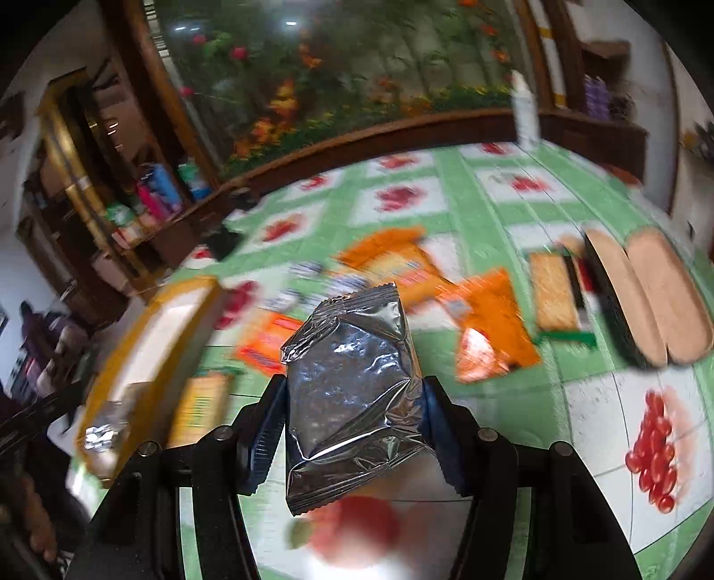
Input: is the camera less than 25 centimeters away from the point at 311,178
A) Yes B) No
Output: B) No
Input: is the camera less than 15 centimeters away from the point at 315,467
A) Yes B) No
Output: A) Yes
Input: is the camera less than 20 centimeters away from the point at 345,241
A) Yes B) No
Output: B) No
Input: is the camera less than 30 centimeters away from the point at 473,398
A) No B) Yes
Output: B) Yes
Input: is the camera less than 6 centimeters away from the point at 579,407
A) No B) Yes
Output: A) No
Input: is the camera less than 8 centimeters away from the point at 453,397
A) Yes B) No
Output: B) No
